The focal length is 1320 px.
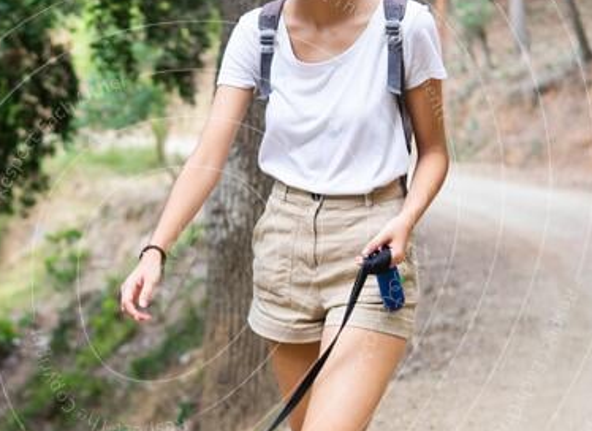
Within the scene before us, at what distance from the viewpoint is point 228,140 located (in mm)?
3860

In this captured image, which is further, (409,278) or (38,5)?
(38,5)

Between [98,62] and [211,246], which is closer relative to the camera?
[211,246]

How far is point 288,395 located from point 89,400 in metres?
7.70

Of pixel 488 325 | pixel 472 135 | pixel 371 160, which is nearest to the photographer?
pixel 371 160

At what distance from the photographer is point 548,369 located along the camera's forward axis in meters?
7.59

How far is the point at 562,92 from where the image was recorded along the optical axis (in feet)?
69.6

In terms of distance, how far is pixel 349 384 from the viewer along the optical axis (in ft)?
11.9

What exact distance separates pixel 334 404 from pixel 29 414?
8915 millimetres

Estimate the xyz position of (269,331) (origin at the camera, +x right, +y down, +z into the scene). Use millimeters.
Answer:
(-76, 342, 3879)

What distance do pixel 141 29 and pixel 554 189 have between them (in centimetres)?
920

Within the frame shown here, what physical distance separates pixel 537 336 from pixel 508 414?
64.3 inches

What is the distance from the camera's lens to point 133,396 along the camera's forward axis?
10311 mm

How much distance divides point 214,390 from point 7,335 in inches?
348

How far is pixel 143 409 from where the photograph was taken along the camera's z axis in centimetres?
975

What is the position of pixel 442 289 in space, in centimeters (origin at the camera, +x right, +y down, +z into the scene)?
(107, 54, 979)

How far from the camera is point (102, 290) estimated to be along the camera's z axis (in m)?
14.5

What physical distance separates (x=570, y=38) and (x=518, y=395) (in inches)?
636

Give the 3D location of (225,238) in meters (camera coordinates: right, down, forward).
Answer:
(-0.38, 0.12, 7.04)

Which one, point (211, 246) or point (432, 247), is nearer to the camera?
point (211, 246)

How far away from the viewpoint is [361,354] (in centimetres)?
366

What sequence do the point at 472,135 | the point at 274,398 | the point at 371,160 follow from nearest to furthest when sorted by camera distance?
the point at 371,160, the point at 274,398, the point at 472,135

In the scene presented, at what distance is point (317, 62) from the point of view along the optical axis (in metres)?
3.71
